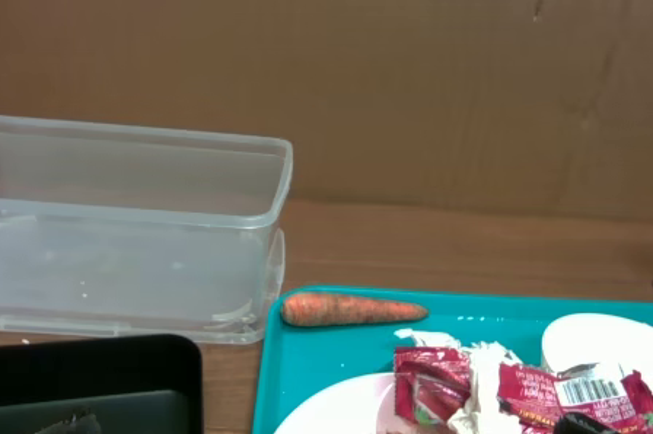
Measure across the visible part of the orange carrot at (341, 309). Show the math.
Real span ~ 12.3 cm
Edge pixels: (282, 309), (426, 309)
Span in the image = 426 - 282 = 144 px
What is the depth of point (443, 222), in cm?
58.7
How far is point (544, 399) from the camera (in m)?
0.258
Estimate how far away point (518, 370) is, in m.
0.269
